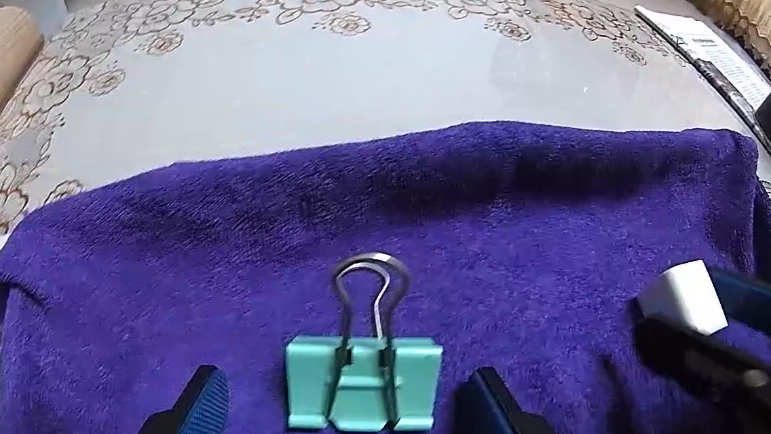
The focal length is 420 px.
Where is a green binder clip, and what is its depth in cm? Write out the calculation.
Pixel: (355, 383)
Edge pixels: (290, 342), (434, 342)
Span in the image = 434 - 290 = 144 px
Actual span ≈ 3.8 cm
Distance from the camera = focal length * actual span / span in the image = 420 * 3.8 / 144 = 11.1 cm
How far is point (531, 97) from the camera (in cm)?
19.7
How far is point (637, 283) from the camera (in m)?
0.139
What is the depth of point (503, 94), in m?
0.197
